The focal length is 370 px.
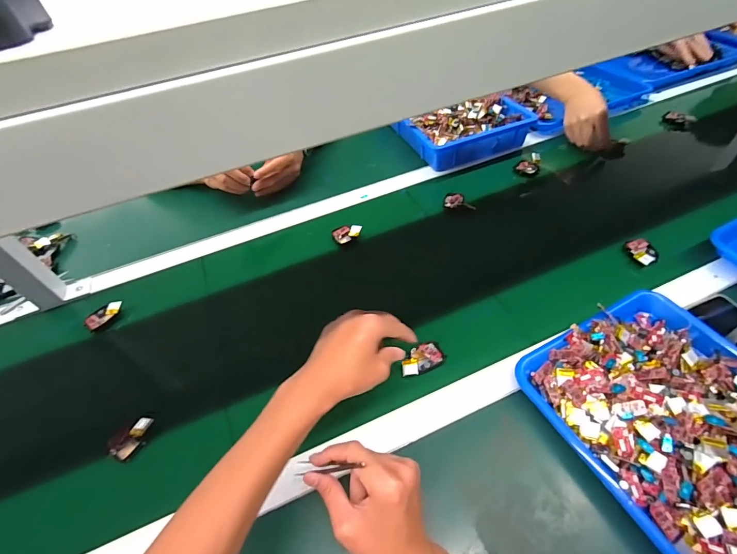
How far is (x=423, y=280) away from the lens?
683mm

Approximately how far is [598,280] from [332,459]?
0.46 m

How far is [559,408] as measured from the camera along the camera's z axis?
412 millimetres

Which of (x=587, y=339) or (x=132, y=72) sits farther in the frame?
(x=587, y=339)

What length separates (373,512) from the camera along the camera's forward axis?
0.31 meters

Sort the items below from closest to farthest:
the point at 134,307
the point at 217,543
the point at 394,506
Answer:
the point at 217,543 < the point at 394,506 < the point at 134,307

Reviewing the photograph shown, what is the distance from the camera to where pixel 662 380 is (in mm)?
425

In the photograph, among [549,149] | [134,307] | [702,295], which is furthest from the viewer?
[549,149]

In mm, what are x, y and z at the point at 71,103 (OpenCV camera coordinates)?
(-104, -61, 129)

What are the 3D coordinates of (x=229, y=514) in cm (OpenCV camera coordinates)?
(-10.2, 17.4, 27.0)

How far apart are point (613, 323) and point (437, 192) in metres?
0.38

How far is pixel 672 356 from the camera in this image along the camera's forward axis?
41.7 cm

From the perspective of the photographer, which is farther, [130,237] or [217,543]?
[130,237]

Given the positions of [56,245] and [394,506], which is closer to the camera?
[394,506]

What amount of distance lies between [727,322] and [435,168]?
0.52 m

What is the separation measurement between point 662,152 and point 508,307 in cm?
131.6

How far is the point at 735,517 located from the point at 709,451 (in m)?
0.06

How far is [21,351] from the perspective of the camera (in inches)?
24.27

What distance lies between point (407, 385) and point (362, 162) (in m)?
0.51

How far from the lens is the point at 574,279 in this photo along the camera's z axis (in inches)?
21.67

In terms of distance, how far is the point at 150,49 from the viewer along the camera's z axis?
5.11 inches

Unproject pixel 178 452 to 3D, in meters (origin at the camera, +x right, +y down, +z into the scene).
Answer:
(-0.233, 0.215, 0.452)

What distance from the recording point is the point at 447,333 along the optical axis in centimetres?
51.3
